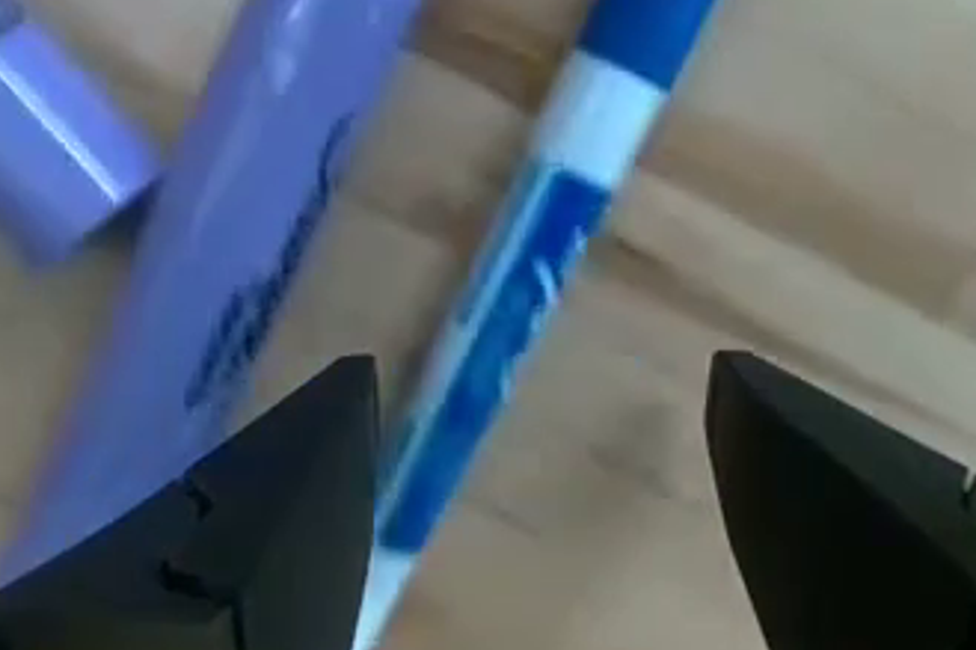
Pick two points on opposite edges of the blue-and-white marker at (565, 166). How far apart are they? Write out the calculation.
Real span ≈ 1.1 cm
Edge pixels: (527, 147), (614, 191)
Span in pixels = sqrt((614 - 527)^2 + (191 - 147)^2) = 97 px
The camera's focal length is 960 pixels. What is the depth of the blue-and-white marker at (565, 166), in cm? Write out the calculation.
Depth = focal length * real span / span in pixels = 960 * 1.1 / 97 = 10.9 cm
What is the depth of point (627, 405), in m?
0.12
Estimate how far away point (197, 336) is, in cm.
10.4
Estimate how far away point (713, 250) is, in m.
0.12
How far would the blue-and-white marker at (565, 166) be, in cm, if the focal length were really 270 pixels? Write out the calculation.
Depth = focal length * real span / span in pixels = 270 * 1.1 / 97 = 3.1 cm
